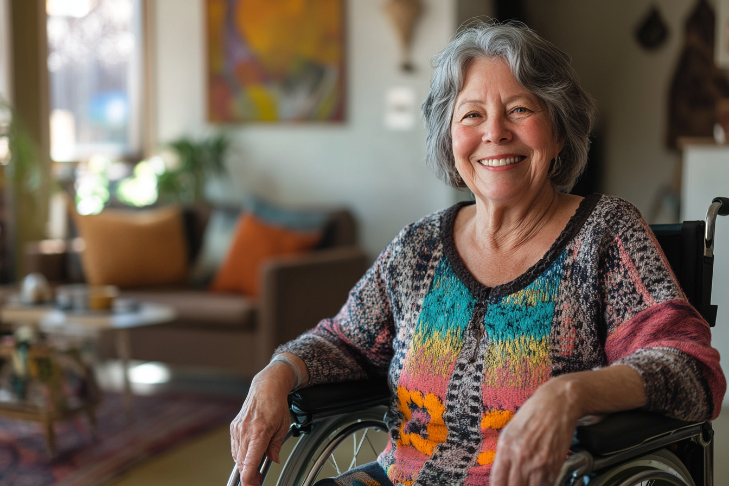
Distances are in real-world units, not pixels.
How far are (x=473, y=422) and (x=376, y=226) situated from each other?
337cm

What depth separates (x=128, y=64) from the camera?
503 centimetres

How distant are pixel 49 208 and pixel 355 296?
365cm

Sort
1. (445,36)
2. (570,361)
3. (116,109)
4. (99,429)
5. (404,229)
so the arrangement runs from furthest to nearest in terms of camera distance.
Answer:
(116,109) > (445,36) > (99,429) > (404,229) > (570,361)

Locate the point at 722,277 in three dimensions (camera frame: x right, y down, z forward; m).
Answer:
(1.29, 0.12, 2.72)

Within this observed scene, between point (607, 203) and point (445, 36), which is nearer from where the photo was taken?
point (607, 203)

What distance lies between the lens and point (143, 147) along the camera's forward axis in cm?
511

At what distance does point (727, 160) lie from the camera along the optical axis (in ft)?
9.62

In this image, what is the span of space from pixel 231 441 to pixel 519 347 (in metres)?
0.51

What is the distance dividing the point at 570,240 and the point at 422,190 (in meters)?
3.18

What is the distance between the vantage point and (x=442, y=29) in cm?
419

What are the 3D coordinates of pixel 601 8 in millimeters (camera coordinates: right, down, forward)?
(1830, -1809, 5824)

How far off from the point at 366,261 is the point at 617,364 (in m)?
2.79

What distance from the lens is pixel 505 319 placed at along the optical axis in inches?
48.4

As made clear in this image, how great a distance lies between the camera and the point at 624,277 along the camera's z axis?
1167 mm

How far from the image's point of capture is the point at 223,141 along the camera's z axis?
4.70 metres

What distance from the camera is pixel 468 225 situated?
1.44 meters

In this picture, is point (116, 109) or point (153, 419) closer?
point (153, 419)

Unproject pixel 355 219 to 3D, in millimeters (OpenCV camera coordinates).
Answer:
(-55, -133, 4344)

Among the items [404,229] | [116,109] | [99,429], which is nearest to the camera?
[404,229]

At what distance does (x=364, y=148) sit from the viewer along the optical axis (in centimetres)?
454

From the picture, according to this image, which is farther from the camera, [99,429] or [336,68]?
[336,68]

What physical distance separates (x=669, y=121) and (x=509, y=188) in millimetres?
4732
